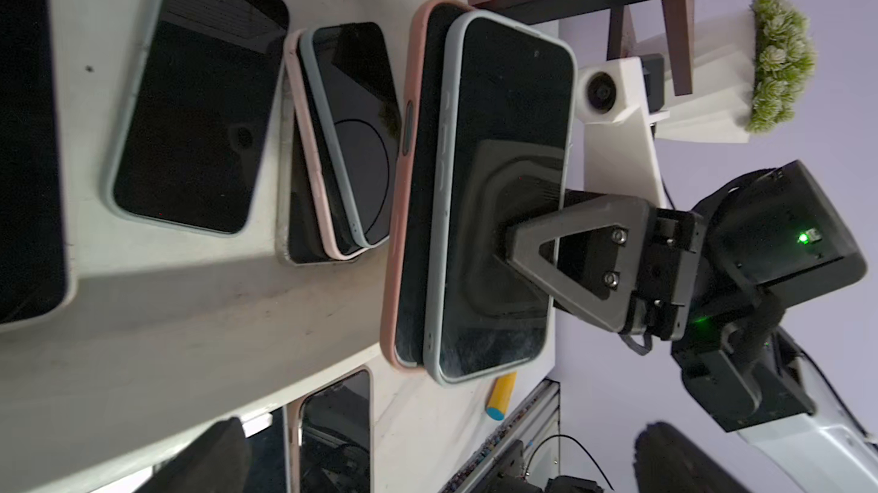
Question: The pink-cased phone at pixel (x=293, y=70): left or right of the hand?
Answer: left

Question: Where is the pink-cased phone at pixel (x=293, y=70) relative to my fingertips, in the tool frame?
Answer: left 0.099 meters, then up 0.047 meters, then forward 0.212 meters

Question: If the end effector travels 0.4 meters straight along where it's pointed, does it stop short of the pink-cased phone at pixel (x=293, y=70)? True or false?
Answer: false

